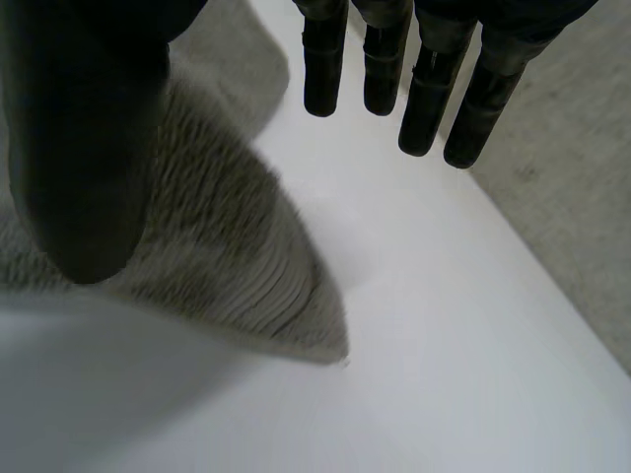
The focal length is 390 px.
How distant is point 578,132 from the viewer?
0.58m

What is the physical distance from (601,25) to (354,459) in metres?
0.65

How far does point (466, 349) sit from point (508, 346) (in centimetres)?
7.9

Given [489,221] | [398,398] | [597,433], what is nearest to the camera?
[398,398]

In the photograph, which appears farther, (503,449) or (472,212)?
(472,212)

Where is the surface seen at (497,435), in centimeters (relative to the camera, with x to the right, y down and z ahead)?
(16.4, 17.9, 34.0)

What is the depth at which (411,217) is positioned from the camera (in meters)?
0.46

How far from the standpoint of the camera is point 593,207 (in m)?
0.58

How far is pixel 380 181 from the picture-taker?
46.3 centimetres

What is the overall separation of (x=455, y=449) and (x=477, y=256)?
0.877ft

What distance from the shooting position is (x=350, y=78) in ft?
1.86

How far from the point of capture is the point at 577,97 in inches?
22.51

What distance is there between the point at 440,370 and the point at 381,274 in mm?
101

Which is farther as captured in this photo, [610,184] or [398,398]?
[610,184]

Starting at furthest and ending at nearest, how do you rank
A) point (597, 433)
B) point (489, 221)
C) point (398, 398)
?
point (489, 221) → point (597, 433) → point (398, 398)

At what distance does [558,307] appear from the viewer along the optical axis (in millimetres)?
576

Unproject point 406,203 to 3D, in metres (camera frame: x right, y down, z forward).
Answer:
(0.115, -0.036, 0.472)

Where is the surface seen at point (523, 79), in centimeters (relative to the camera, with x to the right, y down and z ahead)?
(33.4, -24.3, 60.9)

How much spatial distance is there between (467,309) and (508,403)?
98 millimetres

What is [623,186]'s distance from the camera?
0.56 metres

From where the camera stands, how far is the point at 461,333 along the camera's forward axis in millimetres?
394

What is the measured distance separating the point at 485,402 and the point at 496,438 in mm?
30

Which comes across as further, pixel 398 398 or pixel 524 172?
pixel 524 172
